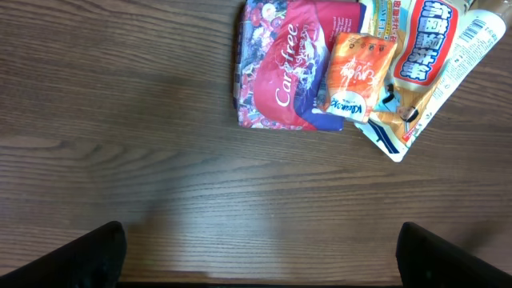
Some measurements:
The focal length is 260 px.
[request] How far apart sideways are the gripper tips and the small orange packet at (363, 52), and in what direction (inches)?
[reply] Right: 4 inches.
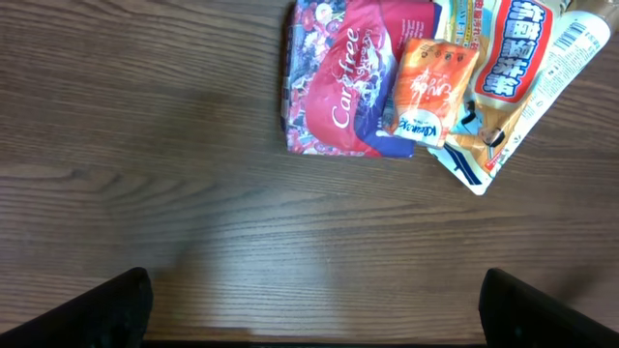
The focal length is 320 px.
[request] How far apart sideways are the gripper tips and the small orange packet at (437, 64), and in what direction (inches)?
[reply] Right: 4 inches.
